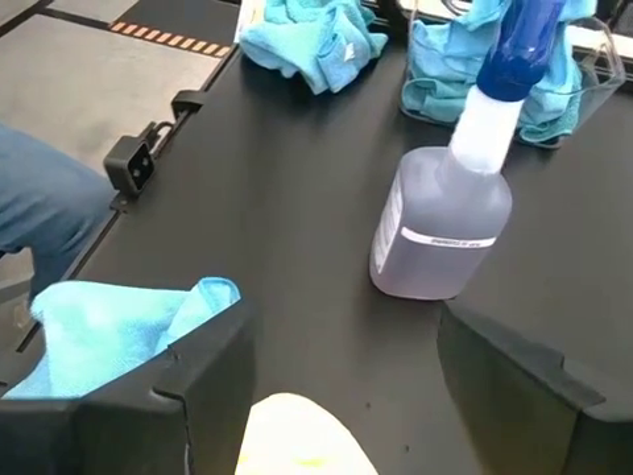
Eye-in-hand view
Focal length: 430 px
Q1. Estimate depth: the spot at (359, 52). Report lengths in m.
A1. Depth: 0.591 m.

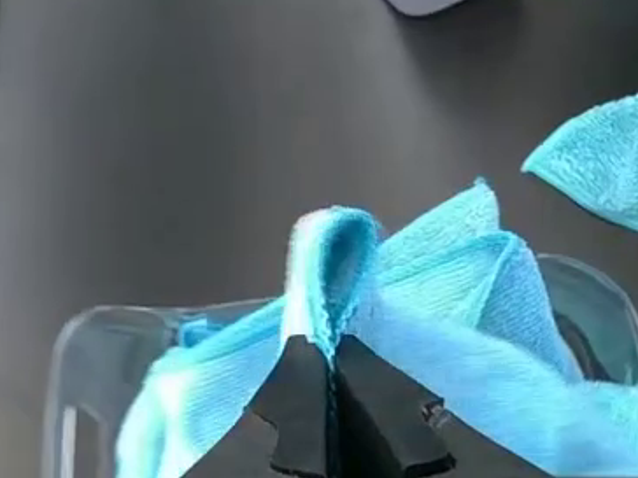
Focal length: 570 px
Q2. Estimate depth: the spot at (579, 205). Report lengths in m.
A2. Depth: 0.321 m.

